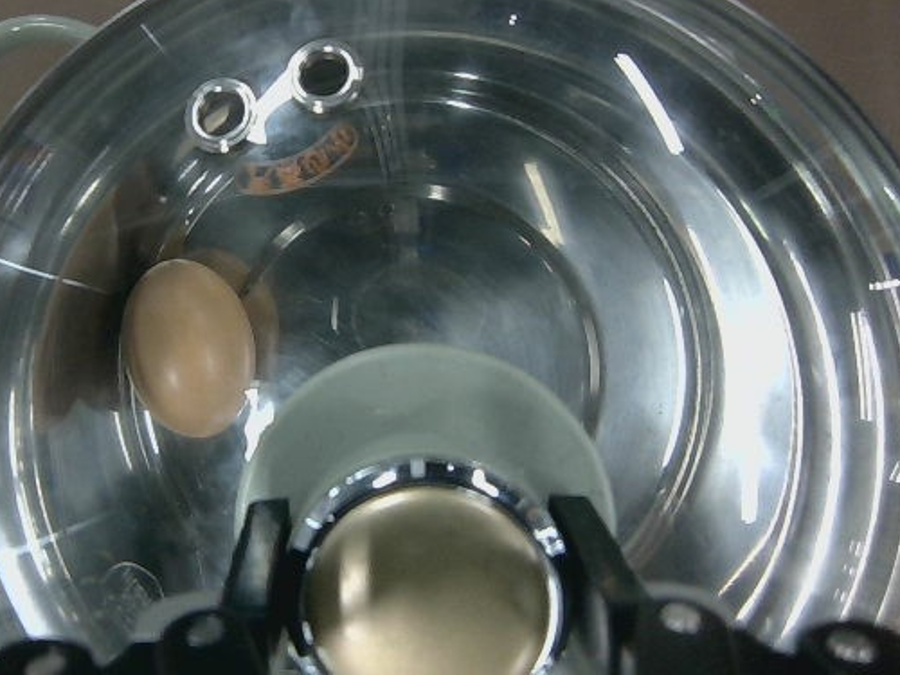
As viewed from the wrist camera, by how much is the lid above or below the gripper's line in centimetres?
=> 6.0 centimeters up
Give me the range from the camera to the egg located at x=189, y=341. Answer in centimetres.
=> 25.9 centimeters
Work out how far the lid is from the camera's viewpoint. Answer in centimetres.
=> 23.6 centimeters
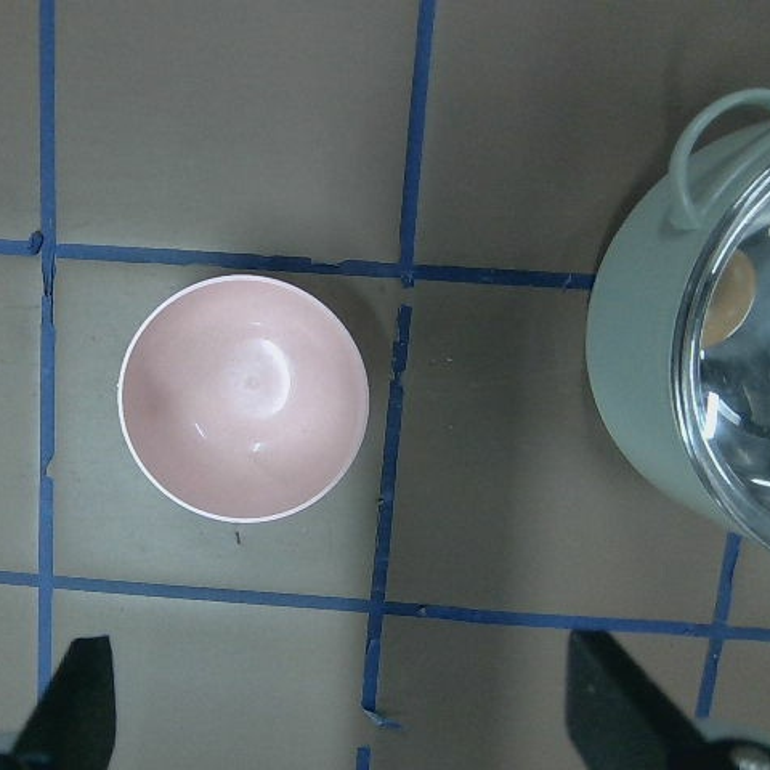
As viewed from the wrist camera, by how much is the pot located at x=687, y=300 above or below the gripper's line in centimetres?
=> 7.8 centimeters up
Give me the range from the camera to the pot. Answer in centimetres.
=> 36.3 centimeters
Work out how far the lid is from the camera's viewpoint. Answer in centimetres.
=> 44.4 centimeters
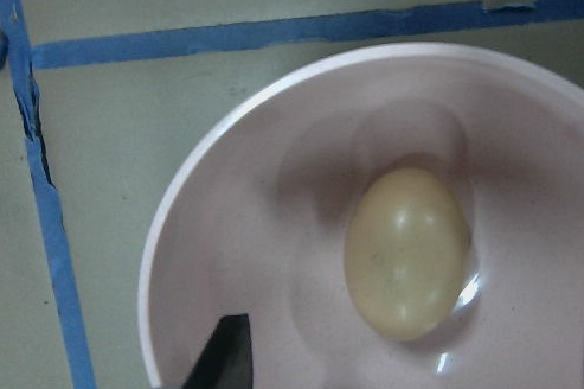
As viewed from the wrist camera, by how much is the egg above or below the gripper's line in centimetres?
=> 2.1 centimeters up
Give me the range from the camera to the egg. Answer in centimetres.
=> 17.8 centimeters
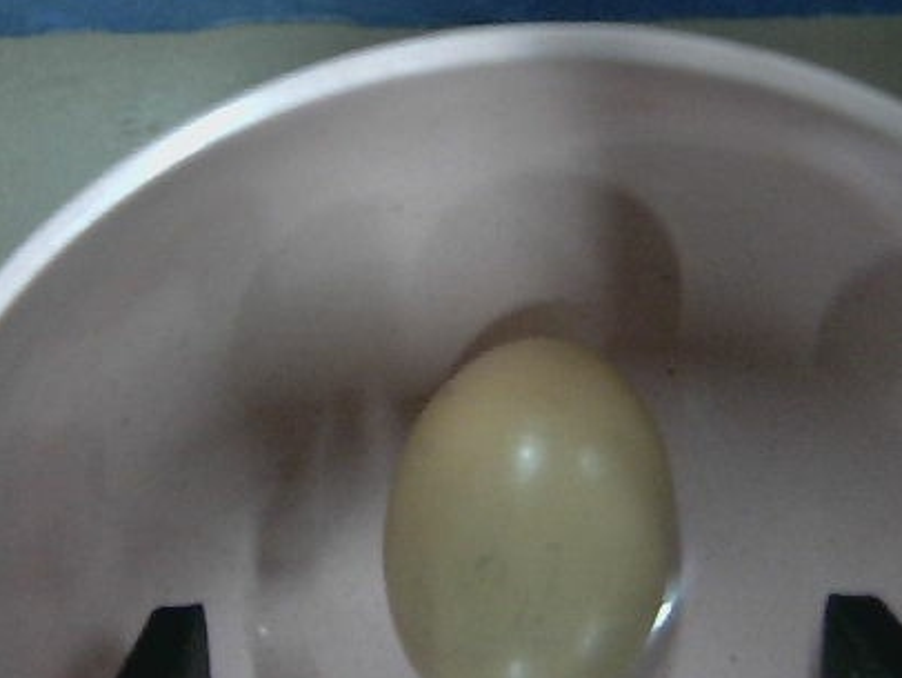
As viewed from the wrist camera, by how much is the egg above or below the gripper's line in centimetres?
=> 2.1 centimeters up
Give me the range from the camera to the egg. Answer in centimetres.
=> 14.3 centimeters
